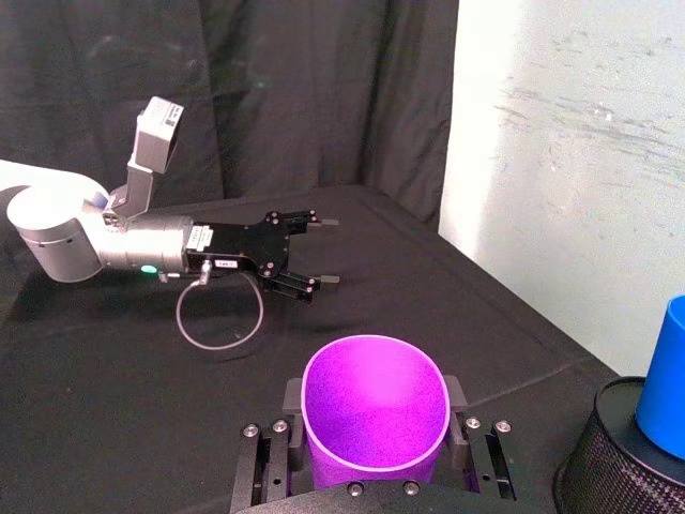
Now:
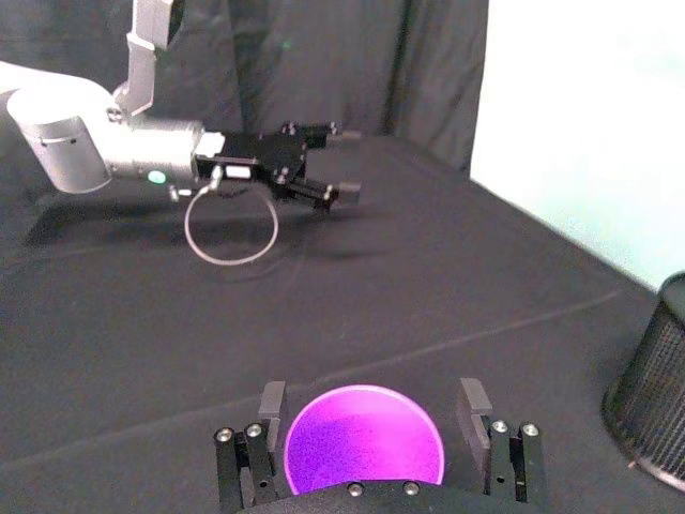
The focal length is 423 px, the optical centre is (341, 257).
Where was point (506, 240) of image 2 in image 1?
[472, 307]
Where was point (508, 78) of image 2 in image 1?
[473, 128]
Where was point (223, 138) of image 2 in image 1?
[211, 231]
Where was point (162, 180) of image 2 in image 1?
[153, 271]
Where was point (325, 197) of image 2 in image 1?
[308, 290]
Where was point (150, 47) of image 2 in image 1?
[148, 171]
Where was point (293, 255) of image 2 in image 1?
[277, 329]
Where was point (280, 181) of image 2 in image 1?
[267, 275]
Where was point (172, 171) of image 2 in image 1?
[164, 264]
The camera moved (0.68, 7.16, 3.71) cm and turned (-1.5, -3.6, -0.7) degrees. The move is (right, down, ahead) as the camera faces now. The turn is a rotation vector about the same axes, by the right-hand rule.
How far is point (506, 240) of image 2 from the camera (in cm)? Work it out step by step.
In image 1: (472, 307)
Lens distortion: small
Without the rotation = (472, 307) rotated by (1.5, 3.6, 0.7) degrees = (501, 299)
Shift in y = 299 - 240 = 59 px
Pixels from centre = 299 - 257 = 42 px
Depth = (focal length * move down - pixels from centre * move ahead) / shift = (423 * 7.16 - 42 * 3.71) / 59 = (3028.68 - 155.82) / 59 = 2872.86 / 59 = 48.7 cm
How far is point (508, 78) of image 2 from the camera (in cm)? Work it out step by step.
In image 1: (473, 128)
Lens distortion: small
Without the rotation = (473, 128) rotated by (1.5, 3.6, 0.7) degrees = (506, 115)
Shift in y = 115 - 78 = 37 px
Pixels from centre = 115 - 257 = -142 px
Depth = (focal length * move down - pixels from centre * move ahead) / shift = (423 * 7.16 - (-142) * 3.71) / 37 = (3028.68 - (-526.82)) / 37 = 3555.5 / 37 = 96.1 cm
